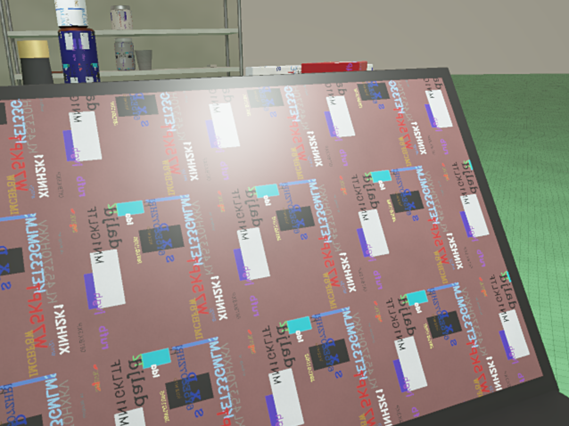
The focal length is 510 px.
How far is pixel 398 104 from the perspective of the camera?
34.0 centimetres

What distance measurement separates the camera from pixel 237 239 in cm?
27.4

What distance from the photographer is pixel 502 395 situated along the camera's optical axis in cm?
30.3

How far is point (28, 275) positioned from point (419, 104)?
258 millimetres

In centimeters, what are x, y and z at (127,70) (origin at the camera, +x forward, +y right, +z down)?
(201.8, -62.9, -56.8)

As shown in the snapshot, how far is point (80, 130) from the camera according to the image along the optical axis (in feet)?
0.860

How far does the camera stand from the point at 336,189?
30.5cm

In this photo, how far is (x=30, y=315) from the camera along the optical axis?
22.9cm

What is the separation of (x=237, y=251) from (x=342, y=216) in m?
0.068

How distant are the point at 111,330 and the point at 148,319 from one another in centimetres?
1.8

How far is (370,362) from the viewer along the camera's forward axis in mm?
280

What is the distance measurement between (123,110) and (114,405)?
0.149m

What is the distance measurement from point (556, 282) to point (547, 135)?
3.088 ft

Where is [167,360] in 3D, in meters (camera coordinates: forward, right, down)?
(0.244, -0.057, 0.071)

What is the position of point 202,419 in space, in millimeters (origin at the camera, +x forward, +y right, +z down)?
(242, -39, 98)

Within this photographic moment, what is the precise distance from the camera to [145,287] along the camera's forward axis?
0.822ft

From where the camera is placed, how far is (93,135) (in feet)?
0.865
